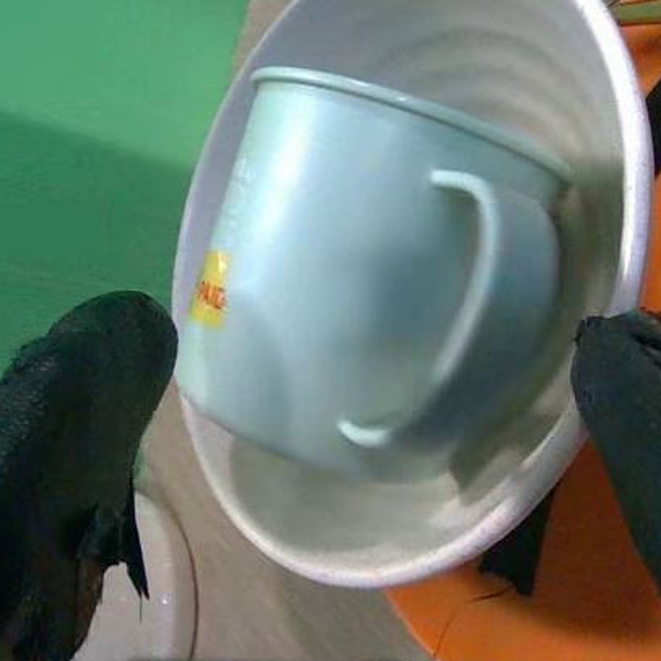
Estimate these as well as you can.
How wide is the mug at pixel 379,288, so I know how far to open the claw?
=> 7.3 centimetres
